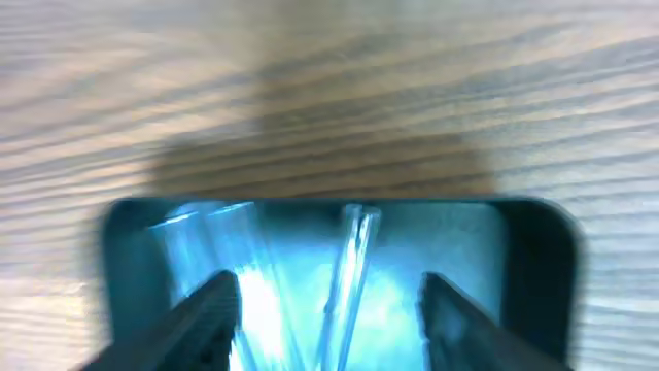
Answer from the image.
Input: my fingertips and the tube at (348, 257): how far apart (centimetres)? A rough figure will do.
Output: 7
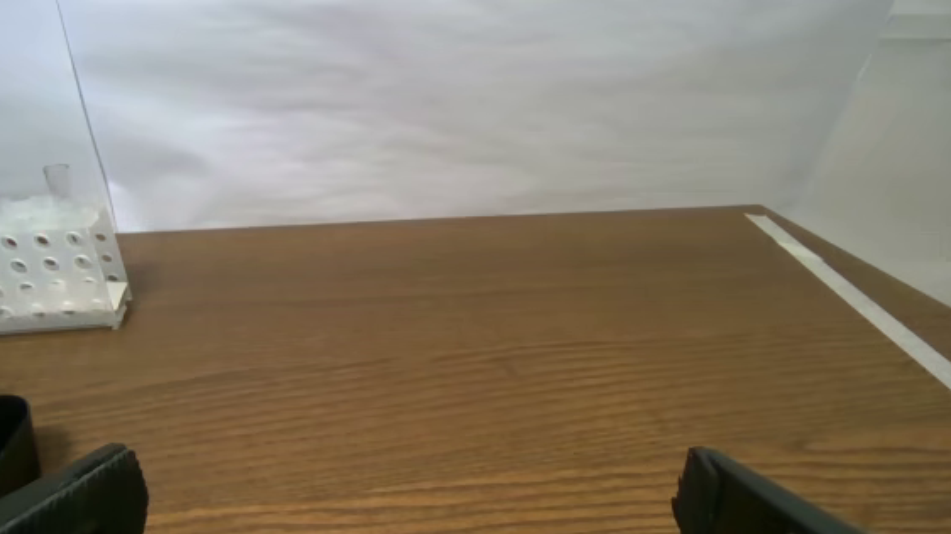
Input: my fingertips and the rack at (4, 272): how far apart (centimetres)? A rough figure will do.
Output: 43
